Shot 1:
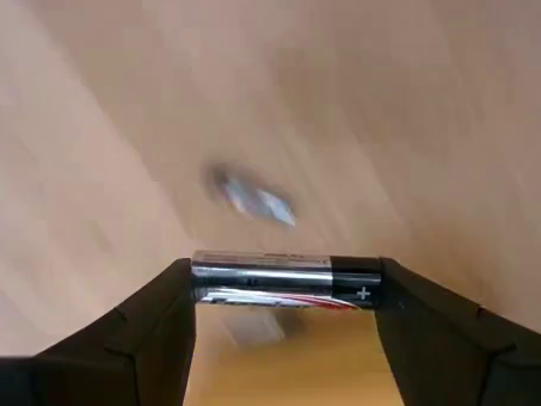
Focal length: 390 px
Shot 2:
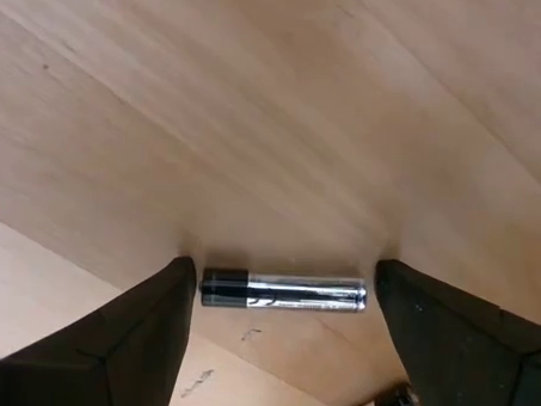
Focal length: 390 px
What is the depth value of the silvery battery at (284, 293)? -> Approximately 96 millimetres.
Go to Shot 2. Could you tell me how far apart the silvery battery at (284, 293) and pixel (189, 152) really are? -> About 41 millimetres.
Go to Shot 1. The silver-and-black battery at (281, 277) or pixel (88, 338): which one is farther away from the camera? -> the silver-and-black battery at (281, 277)
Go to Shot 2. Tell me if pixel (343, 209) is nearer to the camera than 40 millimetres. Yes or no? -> No.
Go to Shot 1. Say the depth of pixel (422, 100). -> It's roughly 157 millimetres from the lens.
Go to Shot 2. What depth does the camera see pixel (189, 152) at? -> About 85 millimetres from the camera.
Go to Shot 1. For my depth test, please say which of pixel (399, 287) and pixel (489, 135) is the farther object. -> Farther: pixel (489, 135)
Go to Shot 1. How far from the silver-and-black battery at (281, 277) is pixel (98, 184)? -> It's about 140 millimetres.
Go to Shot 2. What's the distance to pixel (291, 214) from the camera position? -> 92 millimetres from the camera.
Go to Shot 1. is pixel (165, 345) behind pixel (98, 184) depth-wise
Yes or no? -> No.
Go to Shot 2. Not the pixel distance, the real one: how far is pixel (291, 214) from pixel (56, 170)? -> About 54 millimetres apart.
